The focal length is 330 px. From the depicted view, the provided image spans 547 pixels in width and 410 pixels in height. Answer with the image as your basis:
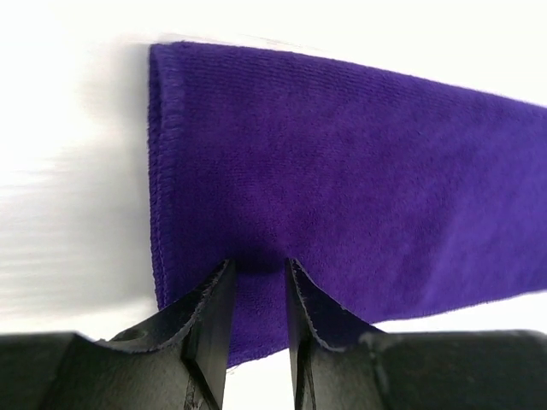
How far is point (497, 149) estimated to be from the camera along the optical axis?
18.2 cm

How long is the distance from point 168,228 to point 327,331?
0.258ft

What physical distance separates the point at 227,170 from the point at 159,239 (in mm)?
37

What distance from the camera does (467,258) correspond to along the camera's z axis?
0.222 metres

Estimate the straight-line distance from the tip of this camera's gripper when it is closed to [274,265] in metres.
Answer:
0.009

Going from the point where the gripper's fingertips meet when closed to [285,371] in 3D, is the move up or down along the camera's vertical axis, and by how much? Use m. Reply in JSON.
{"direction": "down", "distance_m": 0.078}

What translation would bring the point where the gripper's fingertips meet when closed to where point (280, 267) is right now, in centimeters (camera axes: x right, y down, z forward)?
(0.9, 0.4, 0.9)

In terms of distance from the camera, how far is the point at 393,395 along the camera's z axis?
3.0cm

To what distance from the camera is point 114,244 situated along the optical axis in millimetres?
126

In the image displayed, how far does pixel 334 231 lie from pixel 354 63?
0.074 metres

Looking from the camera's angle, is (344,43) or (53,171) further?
(344,43)

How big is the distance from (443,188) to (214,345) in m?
0.144

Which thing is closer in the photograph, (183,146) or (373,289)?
(183,146)

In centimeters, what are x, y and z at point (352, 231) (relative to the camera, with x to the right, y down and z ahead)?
(3.6, 1.1, 16.3)

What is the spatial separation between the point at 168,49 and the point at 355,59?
0.071 meters

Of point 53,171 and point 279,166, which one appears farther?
point 279,166

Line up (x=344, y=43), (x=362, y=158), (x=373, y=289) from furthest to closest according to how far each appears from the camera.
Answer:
(x=373, y=289) → (x=362, y=158) → (x=344, y=43)

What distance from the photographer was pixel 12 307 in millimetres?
121

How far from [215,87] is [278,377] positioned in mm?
178

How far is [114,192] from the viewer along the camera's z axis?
0.117 metres

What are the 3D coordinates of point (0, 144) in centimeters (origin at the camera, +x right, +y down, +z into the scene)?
(-8.3, -1.9, 9.8)

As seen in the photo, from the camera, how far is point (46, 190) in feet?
0.355

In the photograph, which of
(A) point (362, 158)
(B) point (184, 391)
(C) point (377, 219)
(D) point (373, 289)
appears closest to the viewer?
(B) point (184, 391)

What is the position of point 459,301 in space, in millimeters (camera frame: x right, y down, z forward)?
(131, 68, 240)

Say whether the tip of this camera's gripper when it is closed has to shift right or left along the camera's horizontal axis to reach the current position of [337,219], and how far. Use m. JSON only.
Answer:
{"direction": "right", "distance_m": 0.035}

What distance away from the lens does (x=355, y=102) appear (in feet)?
0.437

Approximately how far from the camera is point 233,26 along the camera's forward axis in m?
0.109
